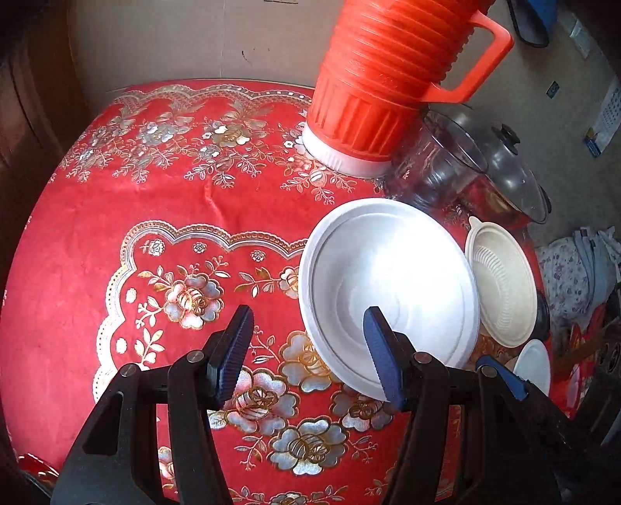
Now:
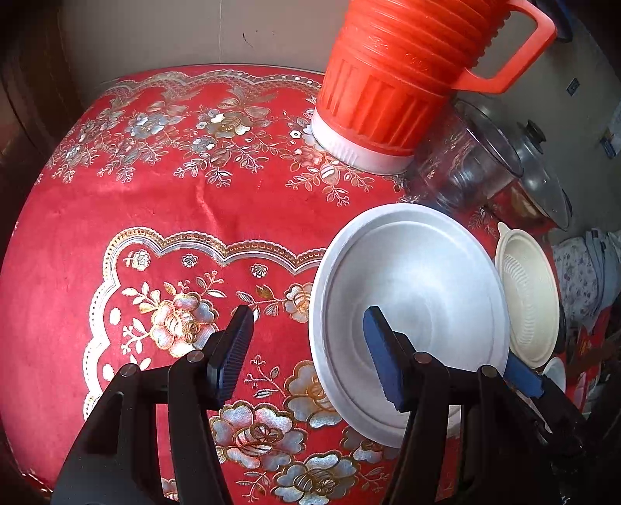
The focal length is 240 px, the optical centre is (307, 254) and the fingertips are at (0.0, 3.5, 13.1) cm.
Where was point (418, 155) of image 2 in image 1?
[394, 160]
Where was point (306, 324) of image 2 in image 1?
[297, 300]
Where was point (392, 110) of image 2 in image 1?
[369, 122]
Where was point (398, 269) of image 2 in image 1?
[374, 255]
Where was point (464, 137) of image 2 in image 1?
[431, 141]
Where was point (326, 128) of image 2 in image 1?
[314, 138]
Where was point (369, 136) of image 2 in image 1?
[351, 144]
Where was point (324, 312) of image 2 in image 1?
[310, 290]
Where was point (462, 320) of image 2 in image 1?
[434, 301]
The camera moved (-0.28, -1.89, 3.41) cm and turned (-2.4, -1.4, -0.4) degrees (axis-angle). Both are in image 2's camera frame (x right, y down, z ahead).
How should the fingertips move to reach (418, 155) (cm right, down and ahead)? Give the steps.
In image 1: (394, 160)
Lens distortion: too large to triangulate
Depth: about 19.2 cm
Right of the camera: about 10.3 cm
Down from the camera: about -9.2 cm
From the fingertips = (right, down, depth) - fingertips = (10.3, -9.2, 19.2) - (0.0, 3.5, 13.1) = (10.3, -12.7, 6.1) cm
Would closing now pinch that exact spot? no
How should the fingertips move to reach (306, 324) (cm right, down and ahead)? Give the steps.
In image 1: (297, 300)
Lens distortion: too large to triangulate
Depth: about 15.7 cm
Right of the camera = (x - centre x) * depth / focal length = (306 - 307) * 15.7 / 240 = -0.1 cm
Down from the camera = (y - centre y) * depth / focal length = (324 - 254) * 15.7 / 240 = 4.6 cm
From the fingertips = (right, down, depth) - fingertips = (-0.1, 4.6, 15.7) - (0.0, 3.5, 13.1) = (-0.1, 1.1, 2.6) cm
Would closing now pinch that exact spot? no
